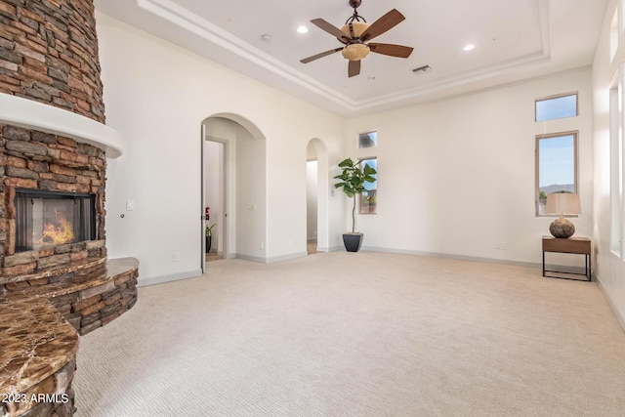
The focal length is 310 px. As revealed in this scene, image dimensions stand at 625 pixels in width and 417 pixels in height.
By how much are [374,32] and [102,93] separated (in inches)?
125

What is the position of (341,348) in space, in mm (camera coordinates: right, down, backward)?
(220, 1065, -2361)

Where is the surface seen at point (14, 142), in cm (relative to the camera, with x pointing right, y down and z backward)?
(-235, -52, -244)

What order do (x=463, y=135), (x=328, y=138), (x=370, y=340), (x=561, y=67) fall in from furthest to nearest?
(x=328, y=138) > (x=463, y=135) > (x=561, y=67) > (x=370, y=340)

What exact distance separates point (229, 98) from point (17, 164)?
3.40 metres

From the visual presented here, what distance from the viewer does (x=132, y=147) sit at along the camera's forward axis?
4133mm

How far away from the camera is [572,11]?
369 centimetres

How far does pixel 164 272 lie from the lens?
14.6ft

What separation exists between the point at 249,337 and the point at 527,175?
5688 millimetres

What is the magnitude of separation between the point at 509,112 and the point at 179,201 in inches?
241

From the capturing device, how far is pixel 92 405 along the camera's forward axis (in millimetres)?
1644

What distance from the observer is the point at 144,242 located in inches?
167

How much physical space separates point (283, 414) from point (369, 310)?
5.95ft

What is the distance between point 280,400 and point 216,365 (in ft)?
1.99

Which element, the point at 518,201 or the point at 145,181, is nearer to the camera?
the point at 145,181

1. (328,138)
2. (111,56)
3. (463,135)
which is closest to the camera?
(111,56)

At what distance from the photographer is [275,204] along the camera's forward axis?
6.22 m

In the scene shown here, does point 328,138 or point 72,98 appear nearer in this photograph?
point 72,98

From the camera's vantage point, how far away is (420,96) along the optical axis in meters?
6.58

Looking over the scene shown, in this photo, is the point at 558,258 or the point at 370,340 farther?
the point at 558,258

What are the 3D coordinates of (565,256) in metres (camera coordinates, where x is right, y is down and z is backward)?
(4.28, 0.81, -5.22)

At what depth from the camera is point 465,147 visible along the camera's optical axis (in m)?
6.39

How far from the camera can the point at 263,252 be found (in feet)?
20.0
